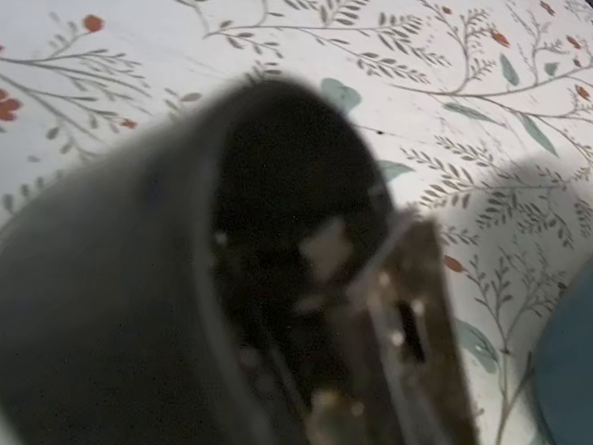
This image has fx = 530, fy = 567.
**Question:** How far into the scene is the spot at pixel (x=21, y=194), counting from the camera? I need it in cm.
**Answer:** about 17.4 cm

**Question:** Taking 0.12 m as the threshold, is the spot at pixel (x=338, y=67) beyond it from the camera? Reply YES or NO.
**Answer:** YES

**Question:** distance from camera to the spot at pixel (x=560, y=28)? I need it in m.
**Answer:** about 0.416 m

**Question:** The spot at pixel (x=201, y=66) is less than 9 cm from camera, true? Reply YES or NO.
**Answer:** NO

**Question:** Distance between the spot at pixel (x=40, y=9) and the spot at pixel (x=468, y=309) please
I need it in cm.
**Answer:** about 17.4 cm

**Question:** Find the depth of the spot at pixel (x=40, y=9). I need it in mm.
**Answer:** about 220 mm

